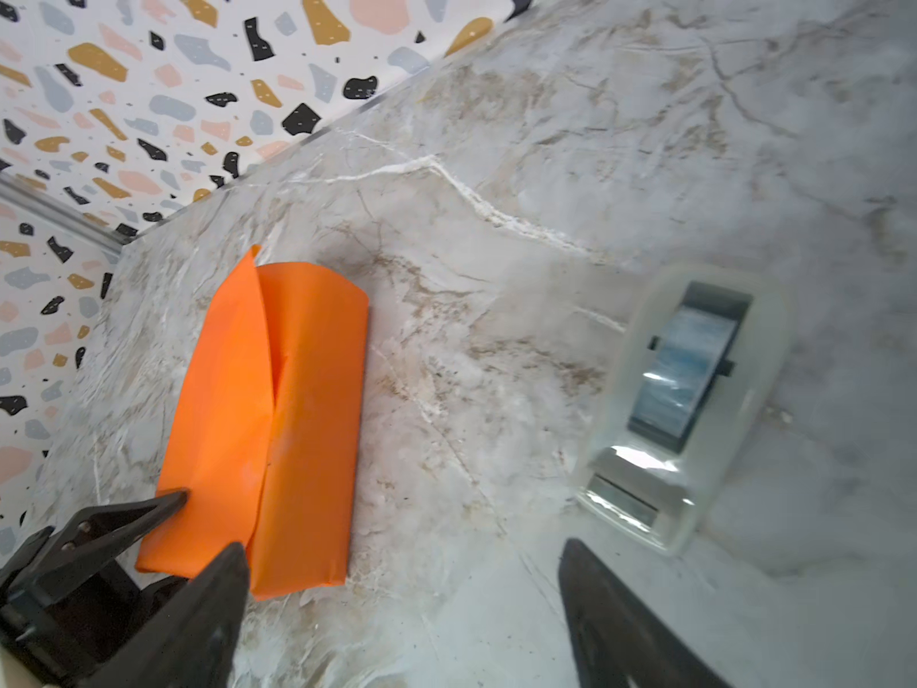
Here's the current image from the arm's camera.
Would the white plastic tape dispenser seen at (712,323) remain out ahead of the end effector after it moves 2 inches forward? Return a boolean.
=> True
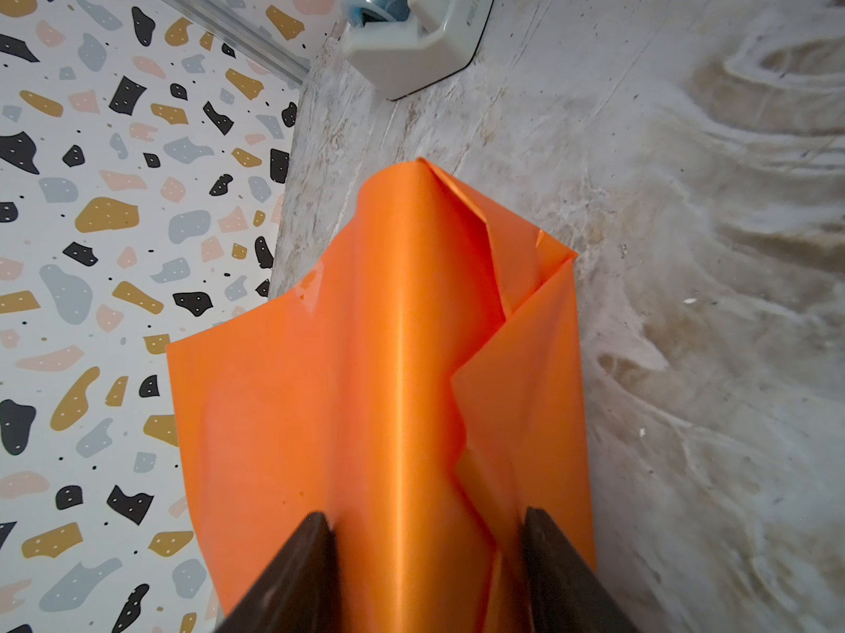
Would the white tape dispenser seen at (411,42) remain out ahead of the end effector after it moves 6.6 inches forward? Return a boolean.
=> True
